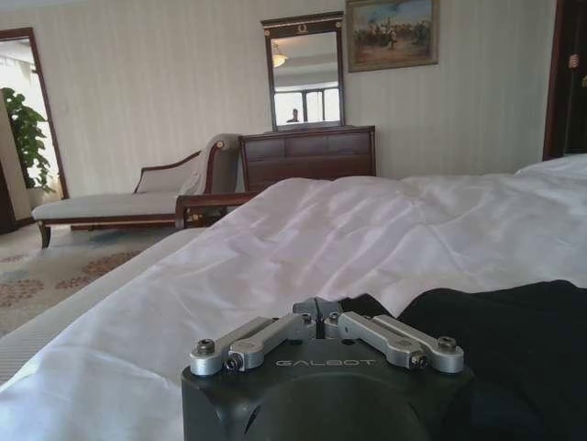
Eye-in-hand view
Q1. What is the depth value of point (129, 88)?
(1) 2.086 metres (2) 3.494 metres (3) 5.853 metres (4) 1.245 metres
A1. (2) 3.494 metres

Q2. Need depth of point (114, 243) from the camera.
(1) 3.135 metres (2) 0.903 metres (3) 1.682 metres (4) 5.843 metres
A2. (1) 3.135 metres

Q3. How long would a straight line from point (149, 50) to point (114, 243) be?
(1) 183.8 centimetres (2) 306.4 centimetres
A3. (1) 183.8 centimetres

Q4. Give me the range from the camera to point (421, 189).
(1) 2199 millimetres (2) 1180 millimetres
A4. (2) 1180 millimetres

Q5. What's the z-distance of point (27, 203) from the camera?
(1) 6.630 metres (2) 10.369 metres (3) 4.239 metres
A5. (3) 4.239 metres

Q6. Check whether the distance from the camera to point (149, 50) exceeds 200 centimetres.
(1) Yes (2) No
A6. (1) Yes

